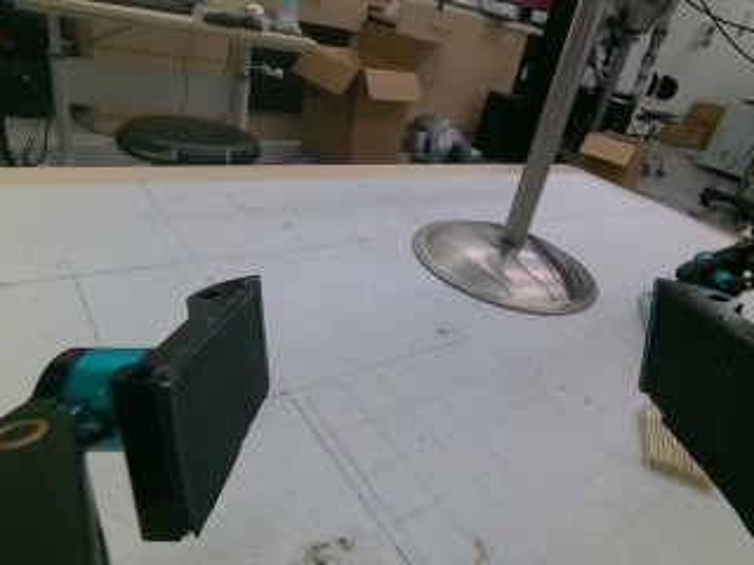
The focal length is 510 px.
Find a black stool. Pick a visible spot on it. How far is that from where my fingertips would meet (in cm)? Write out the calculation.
Where the fingertips would meet: pixel (449, 315), depth ≈ 11.4 cm
Black stool: pixel (168, 140), depth ≈ 109.4 cm
Ahead = object depth - fingertip depth = 109.4 - 11.4 = 98.0 cm
Right of the fingertips ≈ -51.9 cm
Down from the fingertips ≈ -31.3 cm
Straight-line distance = sqrt(ahead^2 + right^2 + down^2) = sqrt(98.0^2 + (-51.9)^2 + (-31.3)^2) = 115.2 cm
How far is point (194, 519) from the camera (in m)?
0.068
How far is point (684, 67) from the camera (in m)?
3.965
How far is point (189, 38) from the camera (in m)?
1.963
